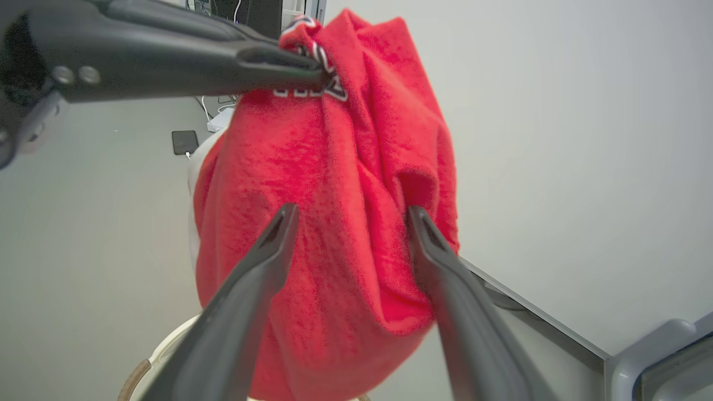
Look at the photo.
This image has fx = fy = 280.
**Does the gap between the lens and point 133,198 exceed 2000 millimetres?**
no

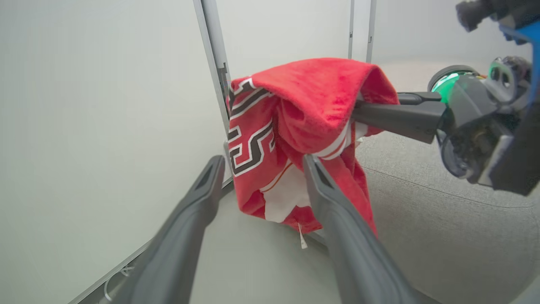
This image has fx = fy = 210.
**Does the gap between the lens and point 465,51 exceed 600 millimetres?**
yes

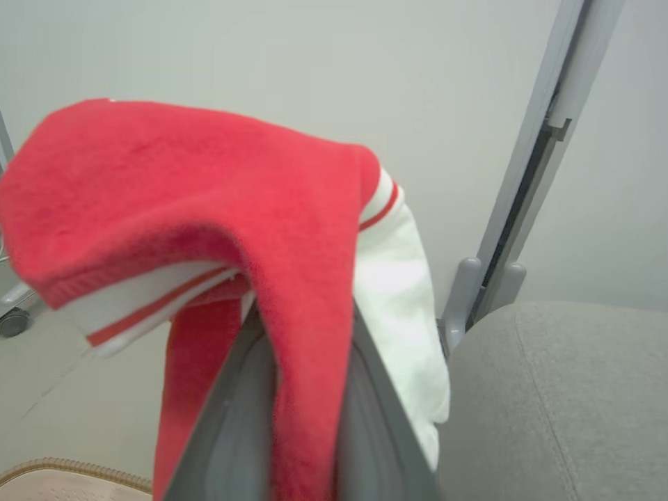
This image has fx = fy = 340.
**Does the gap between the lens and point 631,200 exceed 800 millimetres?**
no

